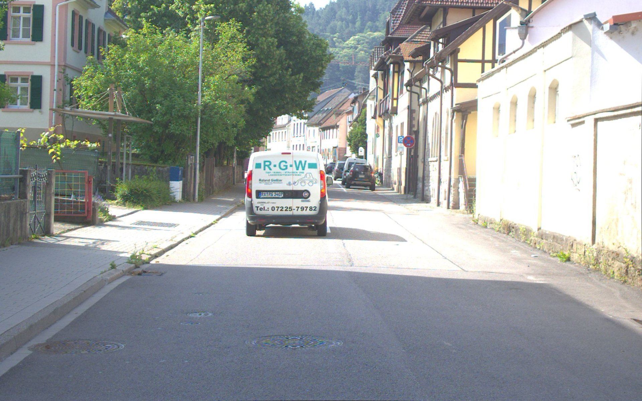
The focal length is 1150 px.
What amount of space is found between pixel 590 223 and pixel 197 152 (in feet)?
81.2

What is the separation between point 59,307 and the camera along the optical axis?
11368 millimetres

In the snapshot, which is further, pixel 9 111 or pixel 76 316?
pixel 9 111

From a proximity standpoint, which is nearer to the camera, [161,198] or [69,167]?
[69,167]

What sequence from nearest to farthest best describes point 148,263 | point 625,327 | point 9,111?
point 625,327
point 148,263
point 9,111

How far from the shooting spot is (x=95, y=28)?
57.1m

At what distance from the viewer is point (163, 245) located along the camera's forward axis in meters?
20.1

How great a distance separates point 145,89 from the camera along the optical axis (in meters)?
39.7

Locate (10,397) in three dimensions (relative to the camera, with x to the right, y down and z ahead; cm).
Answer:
(-204, 132, 758)

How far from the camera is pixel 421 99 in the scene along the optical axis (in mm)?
63610

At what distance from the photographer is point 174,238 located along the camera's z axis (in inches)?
877

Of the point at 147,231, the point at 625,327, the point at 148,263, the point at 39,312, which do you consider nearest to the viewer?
the point at 39,312

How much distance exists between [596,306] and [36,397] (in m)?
7.90

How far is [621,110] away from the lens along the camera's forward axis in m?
19.3

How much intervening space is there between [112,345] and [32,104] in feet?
148

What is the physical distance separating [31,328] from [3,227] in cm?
770

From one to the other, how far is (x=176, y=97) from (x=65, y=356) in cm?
3154

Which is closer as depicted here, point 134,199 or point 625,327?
point 625,327

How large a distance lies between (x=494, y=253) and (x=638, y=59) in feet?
14.8

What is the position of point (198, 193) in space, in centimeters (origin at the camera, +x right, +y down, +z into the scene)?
(-415, -11, 3951)

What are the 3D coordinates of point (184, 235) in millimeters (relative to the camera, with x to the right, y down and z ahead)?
(-2748, 786, 23423)

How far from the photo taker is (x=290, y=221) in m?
23.7

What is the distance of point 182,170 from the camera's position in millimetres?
38512
